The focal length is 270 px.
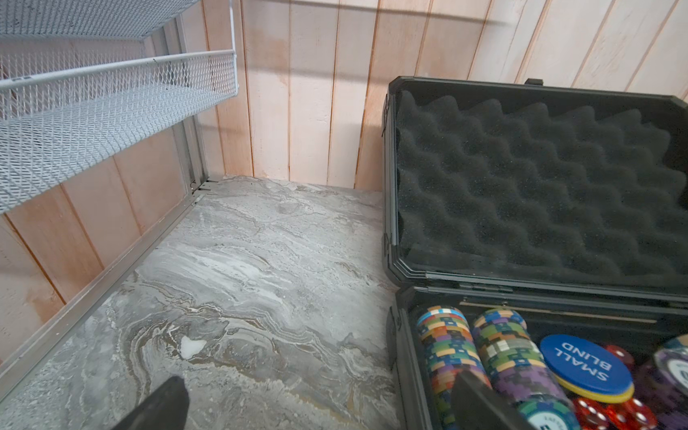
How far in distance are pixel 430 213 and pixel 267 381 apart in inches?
7.81

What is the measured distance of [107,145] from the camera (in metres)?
0.16

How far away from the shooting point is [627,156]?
12.69 inches

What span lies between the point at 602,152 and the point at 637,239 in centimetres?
9.2

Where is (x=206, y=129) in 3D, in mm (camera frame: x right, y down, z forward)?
(-218, -125, 418)

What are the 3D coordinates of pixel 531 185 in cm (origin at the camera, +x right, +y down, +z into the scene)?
(19.1, -2.8, 30.1)

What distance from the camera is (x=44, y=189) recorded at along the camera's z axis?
12.6 centimetres

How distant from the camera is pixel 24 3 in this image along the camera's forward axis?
17.9 centimetres

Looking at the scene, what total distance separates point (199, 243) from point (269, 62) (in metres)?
0.25

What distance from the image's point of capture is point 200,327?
222 millimetres

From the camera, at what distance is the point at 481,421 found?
7.8cm

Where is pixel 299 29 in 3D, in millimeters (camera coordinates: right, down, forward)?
(-61, -228, 368)

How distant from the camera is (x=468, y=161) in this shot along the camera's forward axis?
30.6 centimetres

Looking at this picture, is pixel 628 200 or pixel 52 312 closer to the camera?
pixel 52 312

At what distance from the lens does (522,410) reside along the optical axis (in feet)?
0.54

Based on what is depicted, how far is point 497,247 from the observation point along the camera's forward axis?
0.26 meters

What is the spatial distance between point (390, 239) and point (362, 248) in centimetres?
9.3

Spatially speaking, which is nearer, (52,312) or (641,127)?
(52,312)

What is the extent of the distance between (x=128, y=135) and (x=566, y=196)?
0.39 meters

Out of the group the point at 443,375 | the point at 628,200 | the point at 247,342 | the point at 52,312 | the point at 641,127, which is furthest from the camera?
the point at 641,127

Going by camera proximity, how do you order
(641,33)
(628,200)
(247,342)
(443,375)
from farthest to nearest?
(641,33), (628,200), (247,342), (443,375)

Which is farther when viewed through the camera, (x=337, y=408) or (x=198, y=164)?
(x=198, y=164)

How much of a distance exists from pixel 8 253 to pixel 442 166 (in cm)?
41.8
